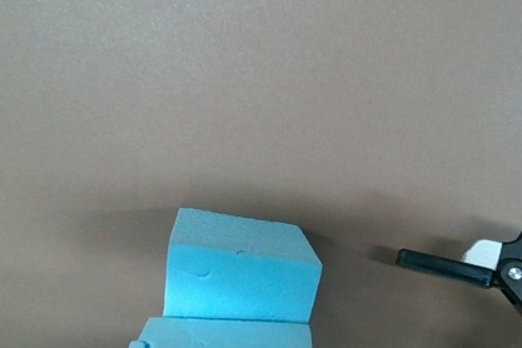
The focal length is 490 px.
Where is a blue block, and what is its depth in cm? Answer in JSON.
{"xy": [234, 268], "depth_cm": 17.7}
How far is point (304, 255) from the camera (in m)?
0.18
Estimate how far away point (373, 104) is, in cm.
22.8
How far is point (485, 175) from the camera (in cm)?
24.2
